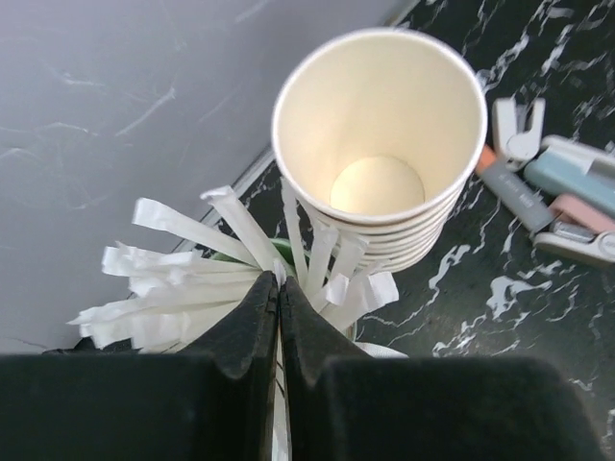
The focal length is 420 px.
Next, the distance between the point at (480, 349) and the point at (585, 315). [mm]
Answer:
92 mm
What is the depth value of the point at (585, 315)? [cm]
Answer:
36.6 cm
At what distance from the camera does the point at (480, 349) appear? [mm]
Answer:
372 mm
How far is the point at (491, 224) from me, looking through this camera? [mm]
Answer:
397 mm
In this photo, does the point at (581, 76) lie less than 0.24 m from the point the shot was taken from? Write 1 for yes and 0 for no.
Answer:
0
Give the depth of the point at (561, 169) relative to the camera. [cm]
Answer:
37.1 cm
